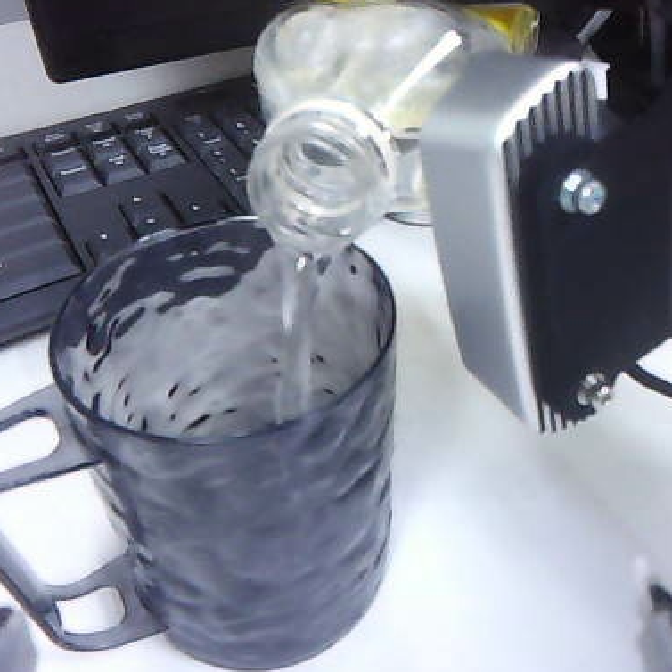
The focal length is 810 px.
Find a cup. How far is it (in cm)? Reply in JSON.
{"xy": [248, 517], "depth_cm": 17.7}
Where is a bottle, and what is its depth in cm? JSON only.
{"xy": [352, 73], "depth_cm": 17.6}
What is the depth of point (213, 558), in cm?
18.7
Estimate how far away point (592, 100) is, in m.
0.129
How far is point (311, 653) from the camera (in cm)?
22.0
